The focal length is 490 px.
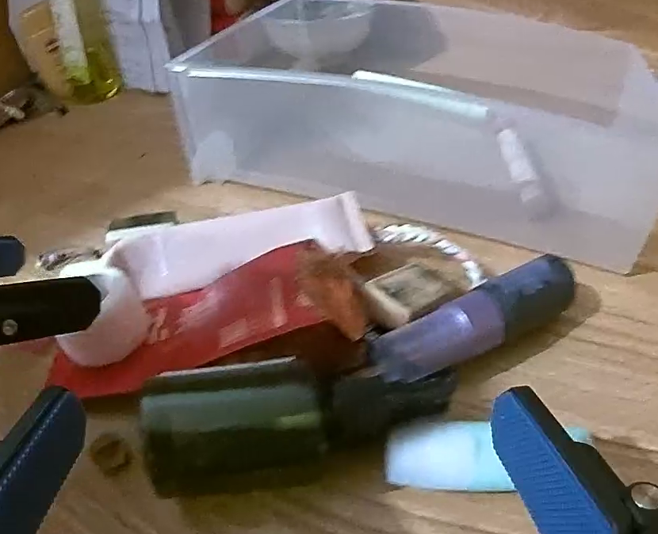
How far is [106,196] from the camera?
286mm

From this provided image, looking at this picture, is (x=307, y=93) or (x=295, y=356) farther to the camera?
(x=307, y=93)

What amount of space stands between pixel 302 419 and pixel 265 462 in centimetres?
1.6

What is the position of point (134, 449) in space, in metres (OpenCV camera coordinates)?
(-0.071, 0.068, 0.162)

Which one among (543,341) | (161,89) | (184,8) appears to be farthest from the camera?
(161,89)

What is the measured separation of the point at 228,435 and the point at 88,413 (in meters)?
0.083

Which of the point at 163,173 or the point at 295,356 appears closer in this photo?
the point at 295,356

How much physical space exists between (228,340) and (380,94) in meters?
0.122

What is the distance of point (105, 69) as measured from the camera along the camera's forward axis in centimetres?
39.6

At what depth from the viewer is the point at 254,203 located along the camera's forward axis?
0.887 ft

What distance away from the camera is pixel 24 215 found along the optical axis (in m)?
0.276

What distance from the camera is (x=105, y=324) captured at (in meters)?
0.171

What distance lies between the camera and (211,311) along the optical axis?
0.615 feet

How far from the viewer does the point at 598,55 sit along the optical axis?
0.278 meters

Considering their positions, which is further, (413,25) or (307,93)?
(413,25)

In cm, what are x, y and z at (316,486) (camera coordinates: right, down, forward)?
(-0.3, 7.4, 15.3)

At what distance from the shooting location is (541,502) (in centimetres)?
8.4

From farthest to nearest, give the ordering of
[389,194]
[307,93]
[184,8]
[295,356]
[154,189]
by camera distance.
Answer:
[184,8] > [154,189] > [389,194] > [307,93] > [295,356]

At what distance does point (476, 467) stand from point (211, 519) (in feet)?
0.287

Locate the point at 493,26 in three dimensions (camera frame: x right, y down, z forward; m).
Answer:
(0.117, -0.164, 0.297)

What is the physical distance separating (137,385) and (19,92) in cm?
41.6

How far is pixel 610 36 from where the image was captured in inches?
14.00

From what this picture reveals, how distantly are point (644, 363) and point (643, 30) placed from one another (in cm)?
33.2
